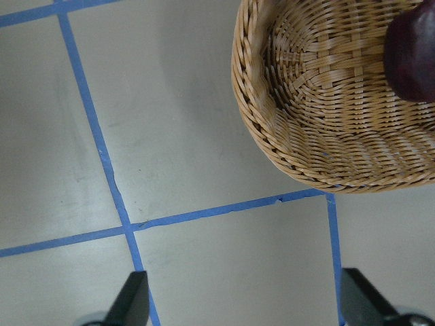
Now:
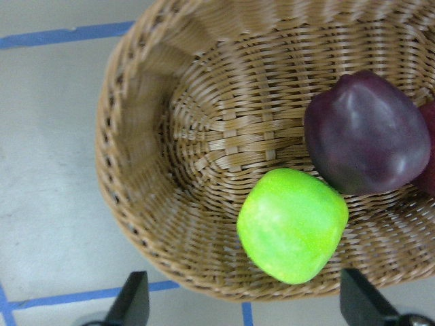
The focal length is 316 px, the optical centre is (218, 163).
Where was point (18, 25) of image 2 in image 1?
out of view
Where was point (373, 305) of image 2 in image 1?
on the gripper
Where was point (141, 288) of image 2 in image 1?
on the gripper
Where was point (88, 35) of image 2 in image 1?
out of view
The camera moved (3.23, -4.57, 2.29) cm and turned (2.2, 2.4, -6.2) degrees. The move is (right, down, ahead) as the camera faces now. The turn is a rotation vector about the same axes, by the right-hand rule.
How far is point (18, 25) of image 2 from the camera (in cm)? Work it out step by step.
Match in image 1: out of view, so can't triangulate
Depth ≈ 26.9 cm
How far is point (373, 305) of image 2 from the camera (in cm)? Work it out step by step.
Match in image 1: it moves with the camera, so can't triangulate
Depth ≈ 11.3 cm
